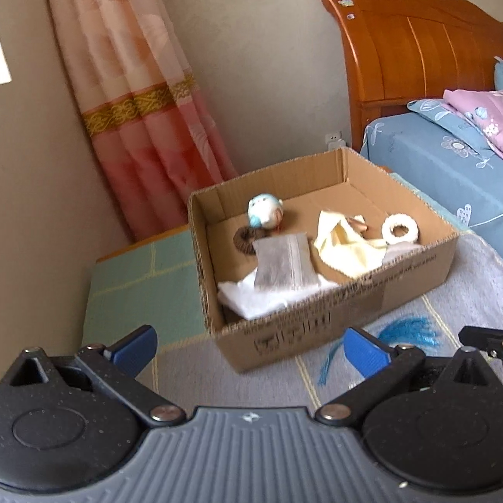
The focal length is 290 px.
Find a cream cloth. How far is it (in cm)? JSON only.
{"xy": [343, 248], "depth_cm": 28.8}
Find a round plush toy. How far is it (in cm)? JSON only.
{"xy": [265, 210], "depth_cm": 36.1}
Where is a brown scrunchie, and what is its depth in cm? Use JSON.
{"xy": [246, 235], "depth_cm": 37.9}
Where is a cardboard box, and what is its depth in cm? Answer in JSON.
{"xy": [338, 180], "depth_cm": 44.5}
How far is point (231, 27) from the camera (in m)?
0.808
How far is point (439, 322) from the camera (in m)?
0.251
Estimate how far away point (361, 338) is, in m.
0.122
